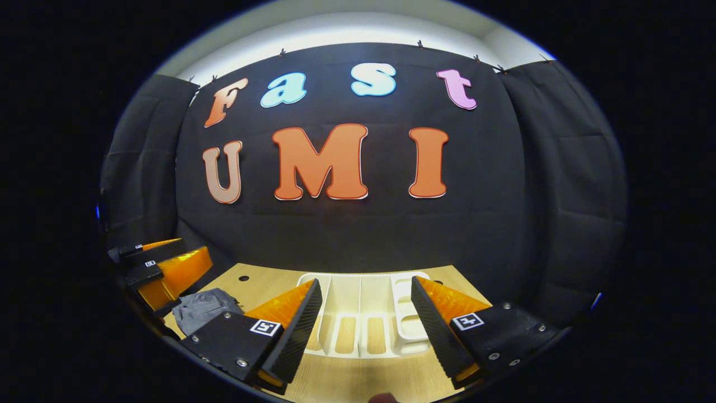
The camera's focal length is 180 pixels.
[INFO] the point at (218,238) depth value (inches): 28
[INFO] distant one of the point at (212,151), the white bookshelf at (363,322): point at (212,151)
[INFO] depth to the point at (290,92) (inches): 22
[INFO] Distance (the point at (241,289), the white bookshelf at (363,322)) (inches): 21
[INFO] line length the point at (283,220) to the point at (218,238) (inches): 17
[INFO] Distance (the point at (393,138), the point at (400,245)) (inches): 19
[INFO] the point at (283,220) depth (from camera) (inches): 27
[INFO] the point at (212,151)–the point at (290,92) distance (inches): 19
